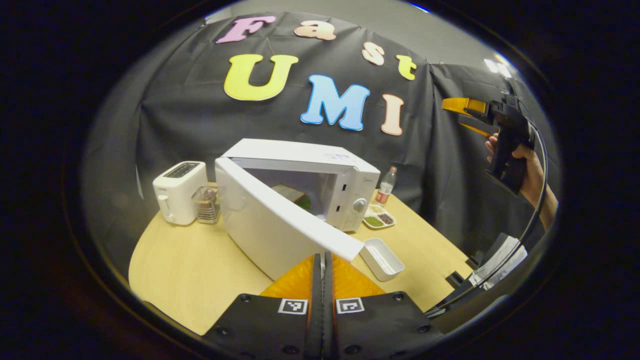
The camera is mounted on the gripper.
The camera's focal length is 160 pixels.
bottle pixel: column 385, row 184
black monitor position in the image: black monitor not found
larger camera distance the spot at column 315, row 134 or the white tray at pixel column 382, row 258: spot at column 315, row 134
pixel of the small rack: column 207, row 205
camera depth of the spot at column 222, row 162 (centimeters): 28.5
